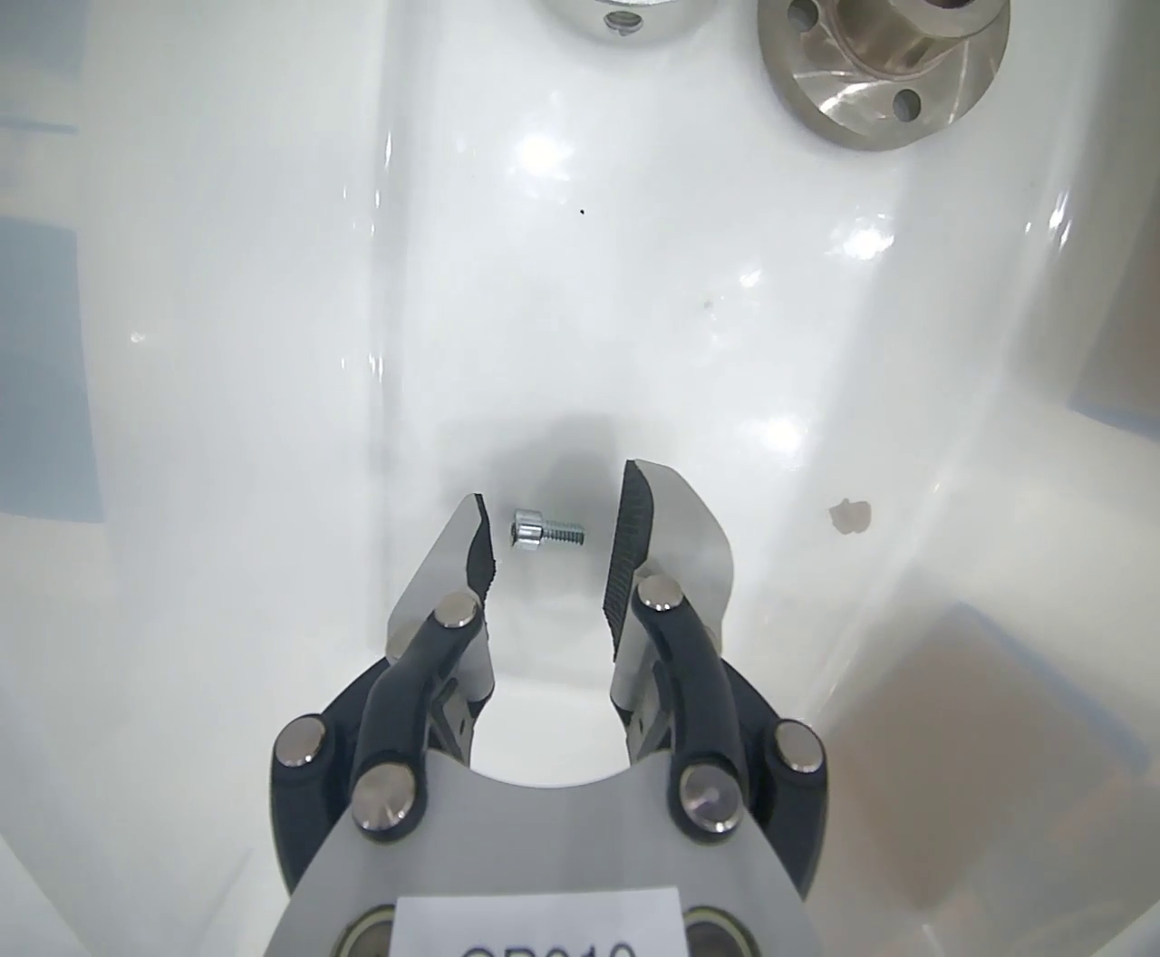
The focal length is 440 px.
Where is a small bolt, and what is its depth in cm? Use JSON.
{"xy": [533, 529], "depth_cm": 14.0}
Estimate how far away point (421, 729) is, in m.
0.06
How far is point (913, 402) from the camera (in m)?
0.13
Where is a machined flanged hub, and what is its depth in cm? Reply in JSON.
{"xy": [875, 74], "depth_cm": 8.8}
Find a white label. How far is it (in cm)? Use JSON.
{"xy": [618, 922], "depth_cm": 4.6}
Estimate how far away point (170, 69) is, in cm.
9.9
